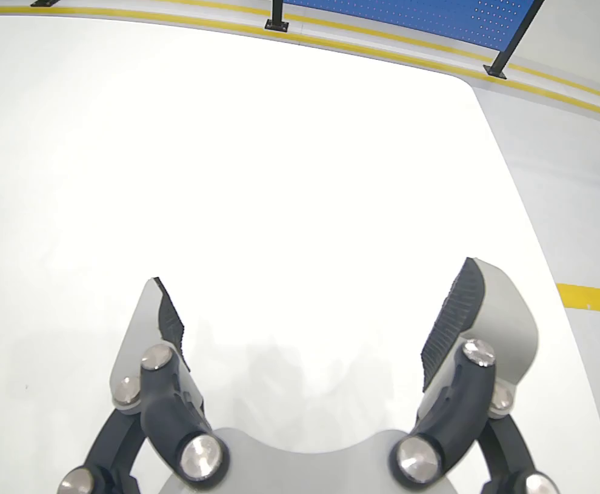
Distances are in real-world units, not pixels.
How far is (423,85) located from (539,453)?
1.388 ft

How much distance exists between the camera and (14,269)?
0.680 feet

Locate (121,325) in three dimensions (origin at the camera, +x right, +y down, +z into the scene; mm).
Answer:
(-115, 52, 191)

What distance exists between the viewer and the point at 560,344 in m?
0.199

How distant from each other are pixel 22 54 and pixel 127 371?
0.513 meters

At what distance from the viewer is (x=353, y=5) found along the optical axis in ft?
5.659

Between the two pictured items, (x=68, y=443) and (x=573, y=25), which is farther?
(x=573, y=25)

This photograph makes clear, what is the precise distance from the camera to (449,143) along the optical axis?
325 millimetres

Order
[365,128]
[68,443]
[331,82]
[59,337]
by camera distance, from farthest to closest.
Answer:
[331,82] > [365,128] > [59,337] > [68,443]

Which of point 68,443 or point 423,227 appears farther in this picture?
point 423,227

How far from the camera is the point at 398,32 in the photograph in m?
1.857

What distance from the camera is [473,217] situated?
263 millimetres

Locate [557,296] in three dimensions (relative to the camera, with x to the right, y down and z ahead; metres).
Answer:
(0.212, 0.043, 0.222)

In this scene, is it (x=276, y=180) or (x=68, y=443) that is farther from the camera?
(x=276, y=180)

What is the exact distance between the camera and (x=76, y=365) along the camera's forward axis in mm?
176

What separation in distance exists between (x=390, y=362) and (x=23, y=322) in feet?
0.771

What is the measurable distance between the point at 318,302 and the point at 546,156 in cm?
188.7

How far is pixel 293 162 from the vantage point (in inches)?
11.19

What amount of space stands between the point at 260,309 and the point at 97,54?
413mm

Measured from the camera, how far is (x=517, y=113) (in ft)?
5.427

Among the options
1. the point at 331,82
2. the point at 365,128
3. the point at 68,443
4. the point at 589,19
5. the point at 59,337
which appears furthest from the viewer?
the point at 589,19

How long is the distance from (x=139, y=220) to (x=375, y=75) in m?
0.352

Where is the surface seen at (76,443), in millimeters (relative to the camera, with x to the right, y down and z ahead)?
(-120, 105, 155)
